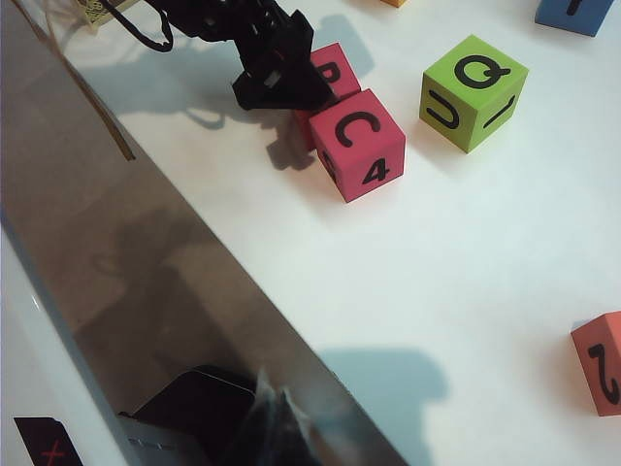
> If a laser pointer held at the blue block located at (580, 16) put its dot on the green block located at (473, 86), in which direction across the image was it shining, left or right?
Left.
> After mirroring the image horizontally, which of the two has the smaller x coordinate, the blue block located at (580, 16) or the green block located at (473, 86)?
The blue block.
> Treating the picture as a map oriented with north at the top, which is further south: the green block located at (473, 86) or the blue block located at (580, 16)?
The green block.
